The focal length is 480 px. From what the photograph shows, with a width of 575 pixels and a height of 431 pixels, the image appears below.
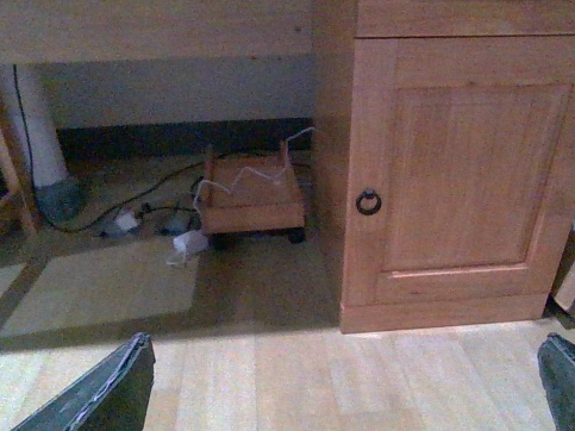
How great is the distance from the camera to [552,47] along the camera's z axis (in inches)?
27.19

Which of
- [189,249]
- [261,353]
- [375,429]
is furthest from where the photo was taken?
[189,249]

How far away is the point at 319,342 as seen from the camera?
0.901 m

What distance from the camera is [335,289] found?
94.7 centimetres

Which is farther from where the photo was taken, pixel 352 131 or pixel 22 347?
pixel 22 347

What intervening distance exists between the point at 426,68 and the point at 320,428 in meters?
0.566

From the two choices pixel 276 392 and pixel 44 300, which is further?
pixel 44 300

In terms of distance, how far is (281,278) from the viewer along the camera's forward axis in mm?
1098

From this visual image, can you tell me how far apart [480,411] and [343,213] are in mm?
393

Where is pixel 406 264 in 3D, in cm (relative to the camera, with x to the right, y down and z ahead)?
(21.3, 8.9, 83.9)

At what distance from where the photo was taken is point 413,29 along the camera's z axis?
0.668 metres

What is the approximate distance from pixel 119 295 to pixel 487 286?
772 mm

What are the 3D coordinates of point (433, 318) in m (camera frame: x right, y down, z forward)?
(0.283, 0.199, 0.897)

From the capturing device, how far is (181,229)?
1324 millimetres

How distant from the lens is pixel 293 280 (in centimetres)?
109.1

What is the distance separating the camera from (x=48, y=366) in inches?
33.85

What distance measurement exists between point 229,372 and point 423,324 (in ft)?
1.248

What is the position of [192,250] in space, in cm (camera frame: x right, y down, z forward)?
(-24.5, 9.2, 123.0)

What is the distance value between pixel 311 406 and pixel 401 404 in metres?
0.149

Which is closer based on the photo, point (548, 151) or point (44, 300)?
point (548, 151)

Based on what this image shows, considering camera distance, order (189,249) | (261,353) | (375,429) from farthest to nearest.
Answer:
(189,249) → (261,353) → (375,429)

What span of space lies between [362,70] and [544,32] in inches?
10.61

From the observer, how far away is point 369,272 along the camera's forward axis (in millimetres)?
838
